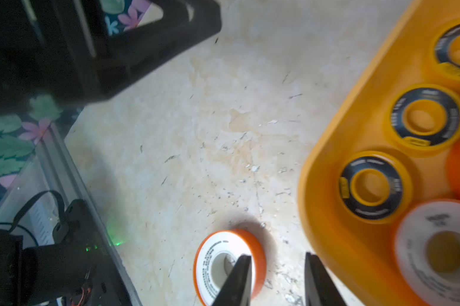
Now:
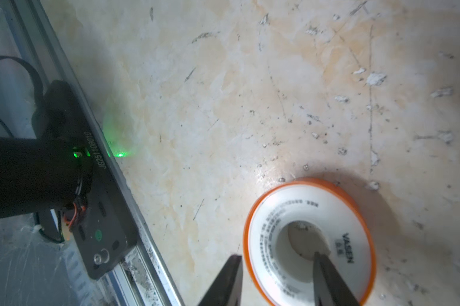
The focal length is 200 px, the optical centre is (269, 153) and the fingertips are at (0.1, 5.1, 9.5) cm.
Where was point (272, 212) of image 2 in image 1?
[207, 252]
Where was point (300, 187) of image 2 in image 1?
[218, 234]
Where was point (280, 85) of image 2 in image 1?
[212, 178]
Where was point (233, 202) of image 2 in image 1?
[193, 256]
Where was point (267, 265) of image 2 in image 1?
[207, 287]
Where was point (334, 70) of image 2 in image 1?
[237, 167]
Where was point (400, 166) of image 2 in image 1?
[272, 211]
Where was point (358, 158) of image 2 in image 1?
[253, 211]
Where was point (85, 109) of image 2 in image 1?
[94, 216]
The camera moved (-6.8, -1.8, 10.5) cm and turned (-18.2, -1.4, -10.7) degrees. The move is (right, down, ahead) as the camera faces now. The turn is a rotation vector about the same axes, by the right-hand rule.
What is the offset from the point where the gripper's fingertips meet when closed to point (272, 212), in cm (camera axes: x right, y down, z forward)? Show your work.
In image 1: (207, 252)
Lens distortion: small
With the camera's turn undone = (207, 252) rotated by (18.2, 1.4, 10.7) degrees = (207, 170)
Disparity in x = 207 - 272 = -65 px
Pixels from centre = 207 - 269 = -62 px
Depth = (focal length × move right - pixels from centre × move ahead) / disparity = (200 × (-6.8) - (-62) × 10.5) / (-65) = (-1360 - (-651)) / (-65) = -709 / (-65) = 10.9 cm
Right of the camera ≈ 0.2 cm
Down from the camera ≈ 3.0 cm
Offset = (right, down, depth) - fingertips = (0.2, 3.0, 10.9) - (0.1, 5.1, 9.5) = (0.1, -2.1, 1.4) cm
Between the fingers? no
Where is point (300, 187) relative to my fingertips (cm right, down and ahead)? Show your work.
In image 1: (218, 234)
Lens distortion: small
With the camera's turn undone = (218, 234) rotated by (18.2, 1.4, 10.7) degrees = (219, 157)
Disparity in x = 219 - 300 = -81 px
Pixels from centre = 219 - 269 = -50 px
Depth = (focal length × move right - pixels from centre × move ahead) / disparity = (200 × (-6.8) - (-50) × 10.5) / (-81) = (-1360 - (-525)) / (-81) = -835 / (-81) = 10.3 cm
Right of the camera = (x - centre x) × depth / focal length = (300 - 269) × 10.3 / 200 = 1.6 cm
Down from the camera = (y - centre y) × depth / focal length = (187 - 153) × 10.3 / 200 = 1.8 cm
Offset = (right, down, depth) - fingertips = (1.6, 1.8, 10.3) - (0.1, 5.1, 9.5) = (1.5, -3.3, 0.8) cm
Between the fingers? no
